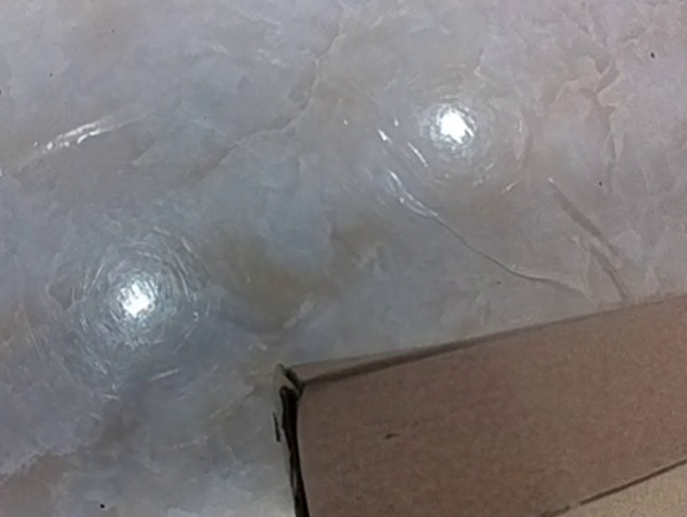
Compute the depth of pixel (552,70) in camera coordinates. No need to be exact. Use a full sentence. Pixel (552,70) appears at a camera distance of 23 cm.
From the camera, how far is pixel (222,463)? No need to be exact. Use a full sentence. Pixel (222,463) lies at roughly 18 cm from the camera.
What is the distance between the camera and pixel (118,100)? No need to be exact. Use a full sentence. The camera sees pixel (118,100) at a depth of 19 cm.
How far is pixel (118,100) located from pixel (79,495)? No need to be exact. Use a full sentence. The 3D distance between pixel (118,100) and pixel (79,495) comes to 14 cm.
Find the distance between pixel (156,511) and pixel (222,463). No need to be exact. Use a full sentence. A string stretched from pixel (156,511) to pixel (222,463) would measure 3 cm.
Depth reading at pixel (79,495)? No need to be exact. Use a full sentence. Looking through the camera, pixel (79,495) is about 17 cm away.
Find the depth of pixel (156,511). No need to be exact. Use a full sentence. Pixel (156,511) lies at roughly 17 cm from the camera.
